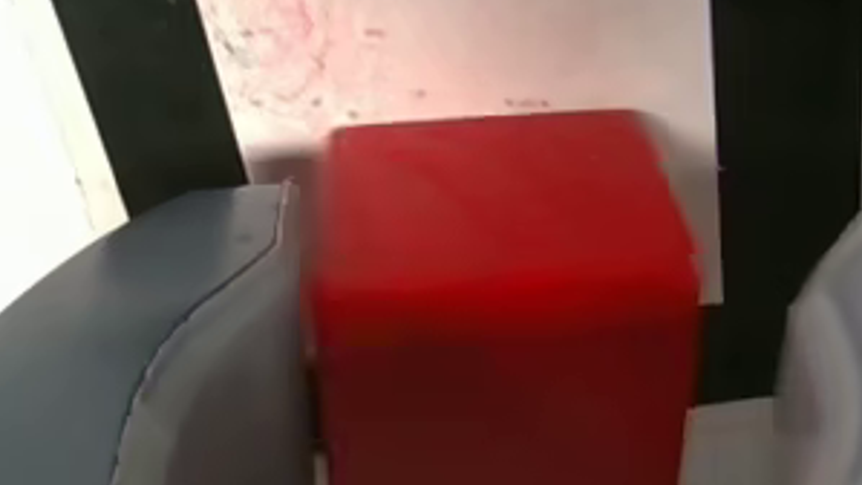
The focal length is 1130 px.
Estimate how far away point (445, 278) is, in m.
0.113
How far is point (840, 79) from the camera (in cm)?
13.9
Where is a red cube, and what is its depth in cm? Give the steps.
Pixel: (503, 258)
Opposite edges: (315, 336), (696, 336)
Size in the image = 696 − 315 = 381 px
Actual size ≈ 3.8 cm
Depth = focal length × actual size ÷ size in the image = 1130 × 3.8 ÷ 381 = 11.3 cm
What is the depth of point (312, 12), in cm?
14.0
